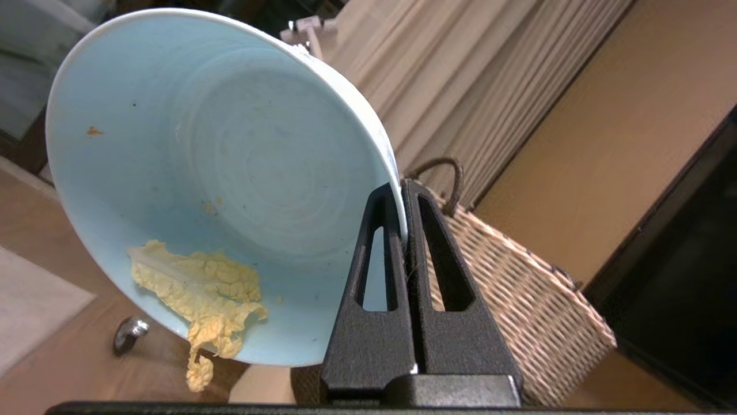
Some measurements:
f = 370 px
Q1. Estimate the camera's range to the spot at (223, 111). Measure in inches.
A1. 6.4 in

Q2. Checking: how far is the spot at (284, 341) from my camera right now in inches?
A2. 6.8 in

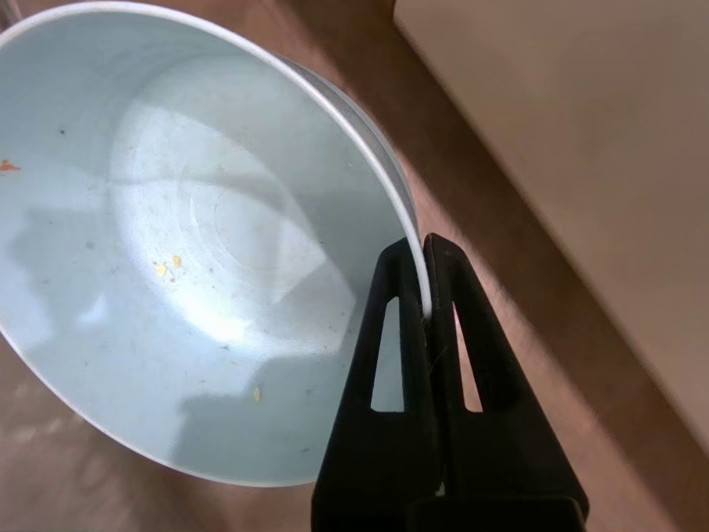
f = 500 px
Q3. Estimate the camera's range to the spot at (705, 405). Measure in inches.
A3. 17.0 in

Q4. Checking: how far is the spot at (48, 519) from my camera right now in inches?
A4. 21.6 in

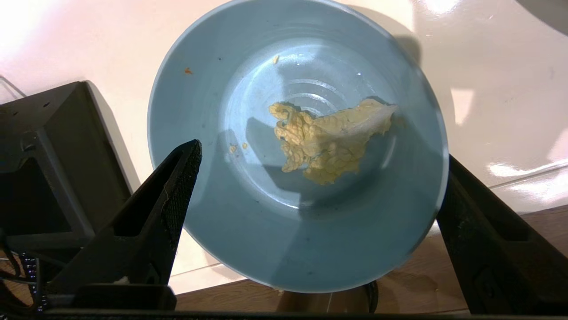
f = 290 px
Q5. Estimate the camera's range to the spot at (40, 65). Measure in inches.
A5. 8.2 in

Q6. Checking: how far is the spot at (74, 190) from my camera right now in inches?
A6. 7.3 in

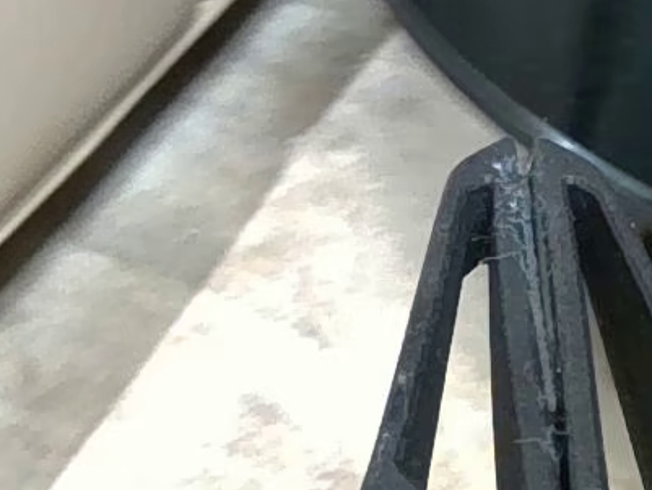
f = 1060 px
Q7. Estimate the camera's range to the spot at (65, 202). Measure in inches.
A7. 47.1 in

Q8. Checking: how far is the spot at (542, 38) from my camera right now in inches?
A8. 23.7 in

